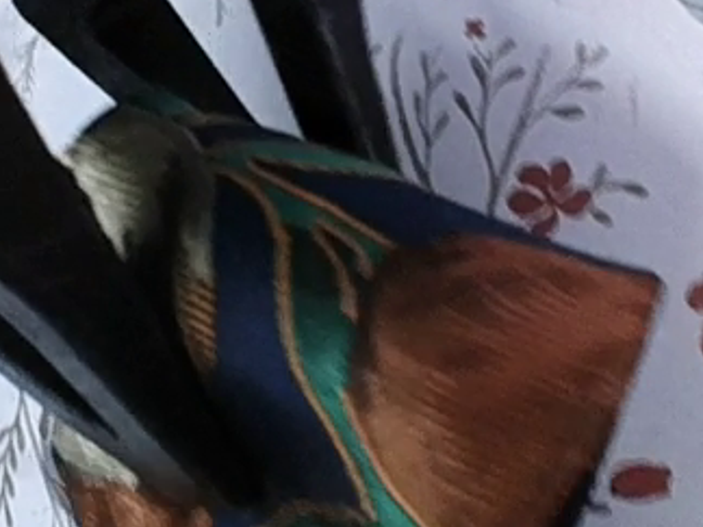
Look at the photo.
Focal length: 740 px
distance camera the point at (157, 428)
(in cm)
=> 6.7 centimeters.
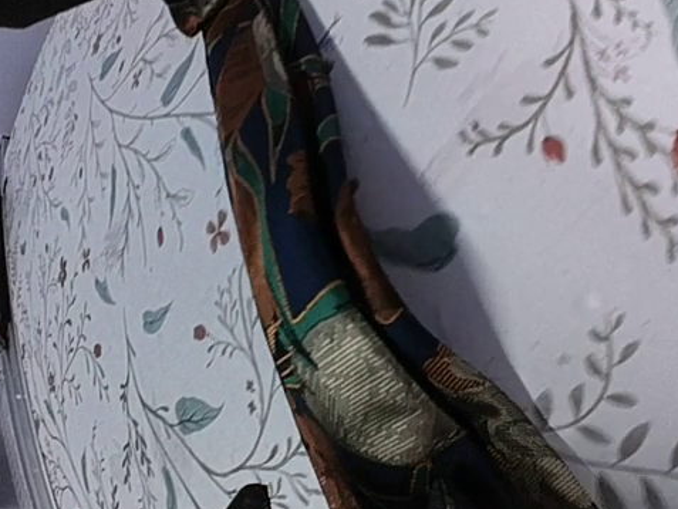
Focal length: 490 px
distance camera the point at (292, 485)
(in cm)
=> 12.9 centimeters.
